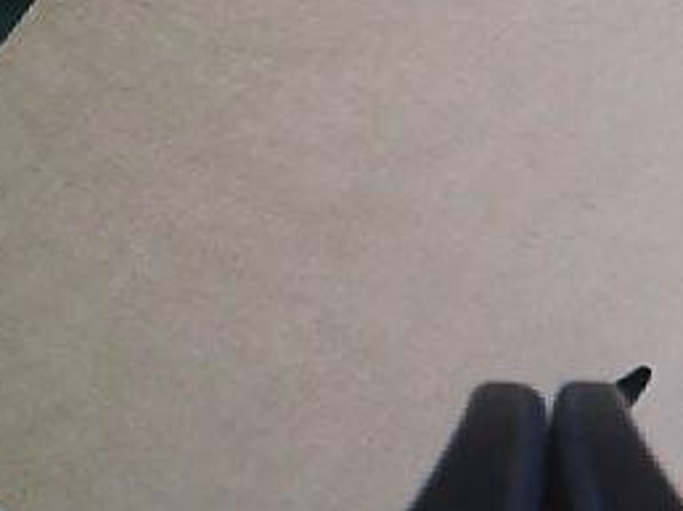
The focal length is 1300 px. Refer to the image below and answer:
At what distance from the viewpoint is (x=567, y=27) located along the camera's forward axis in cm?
31.3

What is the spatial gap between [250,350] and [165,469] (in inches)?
1.13

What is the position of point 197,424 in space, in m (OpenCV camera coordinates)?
(-0.028, 0.034, 0.276)

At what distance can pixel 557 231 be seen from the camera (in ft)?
0.940

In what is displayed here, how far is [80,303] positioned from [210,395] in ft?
0.121

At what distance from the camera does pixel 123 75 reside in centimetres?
32.2

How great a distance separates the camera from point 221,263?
11.56 inches

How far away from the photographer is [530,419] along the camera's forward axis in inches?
4.32

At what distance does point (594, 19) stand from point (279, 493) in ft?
0.443

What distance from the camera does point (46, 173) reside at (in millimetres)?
310

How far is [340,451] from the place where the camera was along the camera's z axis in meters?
0.269

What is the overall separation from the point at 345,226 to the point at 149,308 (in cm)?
4.5

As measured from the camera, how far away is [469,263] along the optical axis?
0.286 m

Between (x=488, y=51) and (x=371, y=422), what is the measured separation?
0.097 meters

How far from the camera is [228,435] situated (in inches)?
10.79

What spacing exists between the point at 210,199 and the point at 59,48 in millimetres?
60

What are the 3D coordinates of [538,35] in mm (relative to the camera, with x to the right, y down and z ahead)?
(48, -53, 313)

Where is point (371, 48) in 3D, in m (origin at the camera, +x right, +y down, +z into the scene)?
(0.007, -0.050, 0.317)
